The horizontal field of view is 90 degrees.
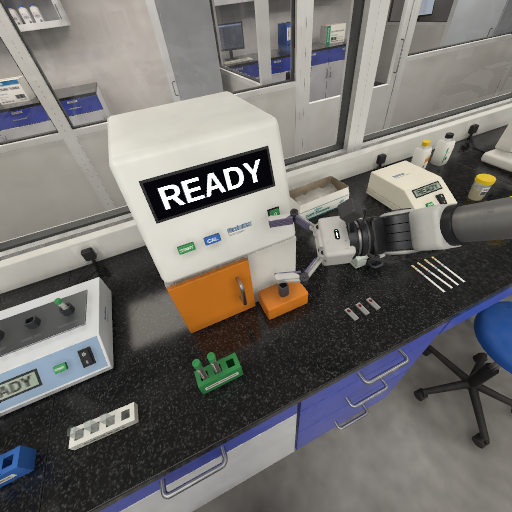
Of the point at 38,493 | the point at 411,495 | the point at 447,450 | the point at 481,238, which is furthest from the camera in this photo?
the point at 447,450

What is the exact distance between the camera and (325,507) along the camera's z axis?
1.05 metres

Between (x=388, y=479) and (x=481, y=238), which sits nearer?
(x=481, y=238)

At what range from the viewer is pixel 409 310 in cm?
66.0

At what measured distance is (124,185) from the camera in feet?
1.44

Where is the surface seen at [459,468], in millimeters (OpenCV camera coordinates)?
(875, 914, 1100)

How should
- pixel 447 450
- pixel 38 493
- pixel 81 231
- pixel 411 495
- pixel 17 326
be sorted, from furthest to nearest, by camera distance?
pixel 447 450
pixel 411 495
pixel 81 231
pixel 17 326
pixel 38 493

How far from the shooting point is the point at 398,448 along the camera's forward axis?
1.17 metres

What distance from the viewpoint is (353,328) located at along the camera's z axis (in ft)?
2.10

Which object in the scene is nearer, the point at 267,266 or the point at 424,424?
the point at 267,266

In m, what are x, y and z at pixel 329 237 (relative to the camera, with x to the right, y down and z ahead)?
(0.120, -0.030, 0.417)

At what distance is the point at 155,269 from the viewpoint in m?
0.85

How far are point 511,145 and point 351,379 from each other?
1.17 metres

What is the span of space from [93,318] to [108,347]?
0.08 m

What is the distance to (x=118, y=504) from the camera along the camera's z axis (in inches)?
21.42

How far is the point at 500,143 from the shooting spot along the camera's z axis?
1081 millimetres

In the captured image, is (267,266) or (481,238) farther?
(267,266)

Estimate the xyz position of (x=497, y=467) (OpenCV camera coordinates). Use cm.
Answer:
(103.0, 90.2, 109.1)

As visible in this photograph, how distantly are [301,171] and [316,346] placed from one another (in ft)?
2.29

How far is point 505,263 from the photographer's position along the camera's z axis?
736 mm

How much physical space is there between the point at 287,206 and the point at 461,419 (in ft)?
4.70

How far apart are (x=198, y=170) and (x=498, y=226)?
44.1 centimetres

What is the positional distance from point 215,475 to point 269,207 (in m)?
0.80
